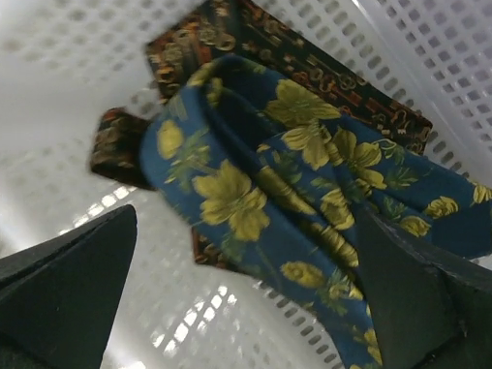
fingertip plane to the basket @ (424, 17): 137 millimetres
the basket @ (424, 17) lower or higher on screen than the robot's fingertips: higher
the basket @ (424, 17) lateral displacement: 106 millimetres right
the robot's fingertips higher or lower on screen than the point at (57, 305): higher
